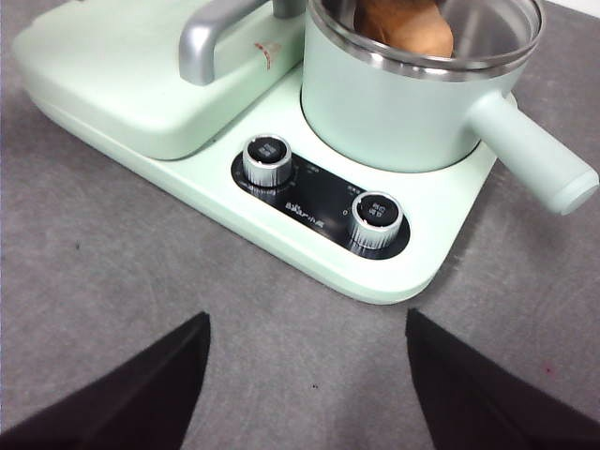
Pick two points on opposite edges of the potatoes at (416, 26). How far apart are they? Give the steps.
True size ~ 6.9 cm
Endpoints: (355, 21), (450, 29)
Apparent size = sqrt((450 - 355)**2 + (29 - 21)**2) = 95 px
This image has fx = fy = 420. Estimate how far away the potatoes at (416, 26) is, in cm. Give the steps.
Distance from the camera = focal length * true size / apparent size = 420 * 6.9 / 95 = 30.5 cm
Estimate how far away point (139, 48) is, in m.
0.312
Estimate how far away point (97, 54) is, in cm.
30.5
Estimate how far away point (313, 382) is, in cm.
27.3
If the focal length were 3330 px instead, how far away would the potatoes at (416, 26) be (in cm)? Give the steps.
Distance from the camera = focal length * true size / apparent size = 3330 * 6.9 / 95 = 241.9 cm
